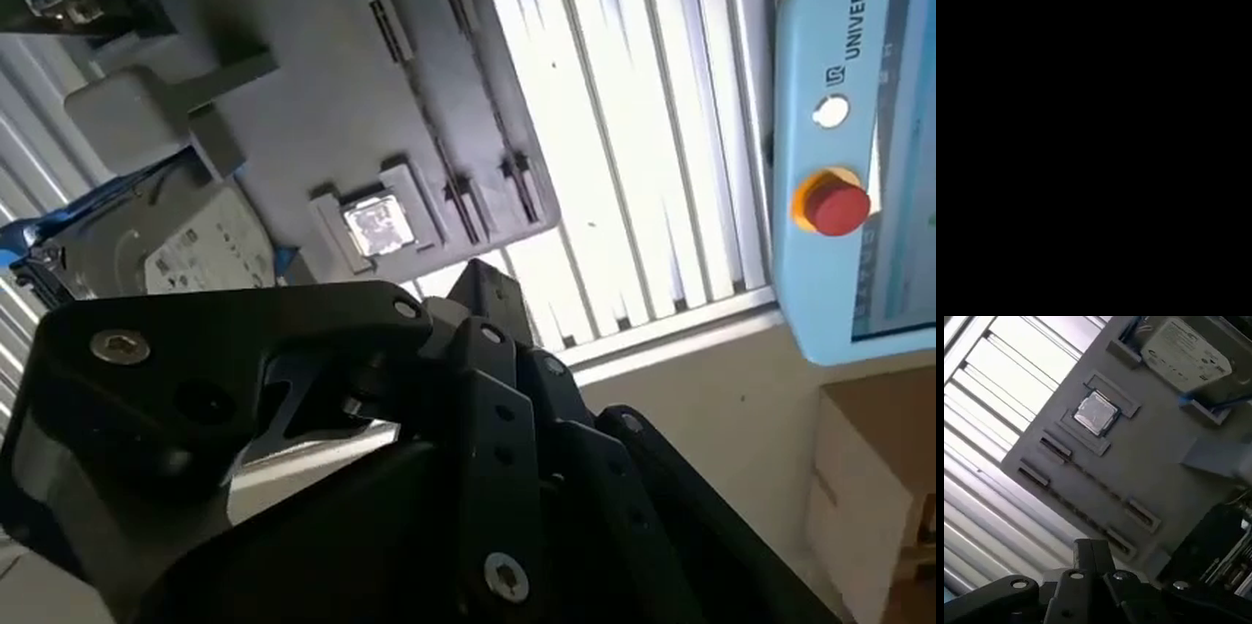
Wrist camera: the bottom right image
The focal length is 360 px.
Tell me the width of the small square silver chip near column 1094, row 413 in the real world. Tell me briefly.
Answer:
Probably around 3.5 cm.
